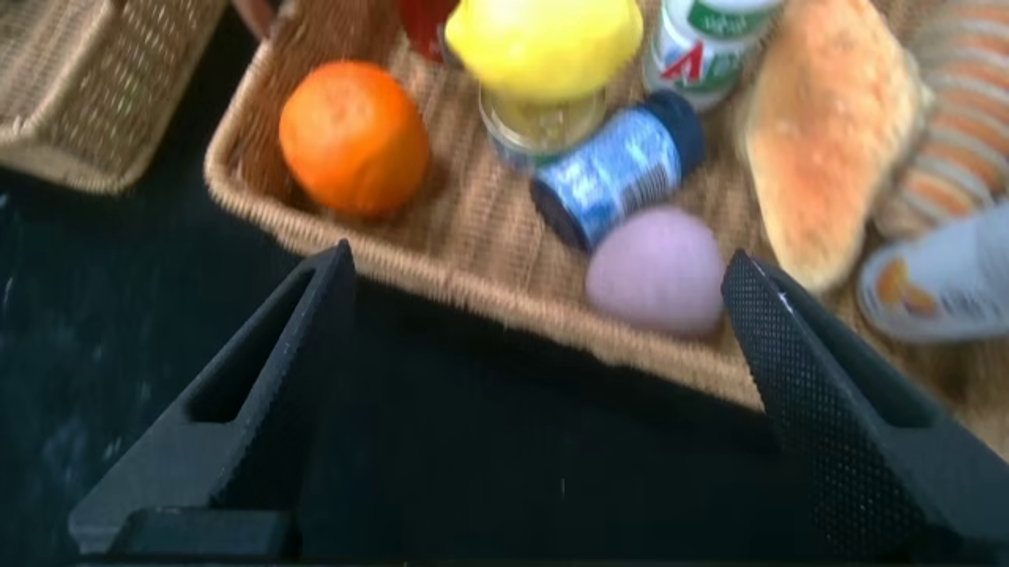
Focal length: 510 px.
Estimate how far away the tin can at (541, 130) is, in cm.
26.5
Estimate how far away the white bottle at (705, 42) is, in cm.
24.4
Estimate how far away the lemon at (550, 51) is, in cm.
22.4
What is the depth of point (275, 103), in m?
0.263
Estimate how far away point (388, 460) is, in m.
0.272
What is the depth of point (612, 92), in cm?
30.7
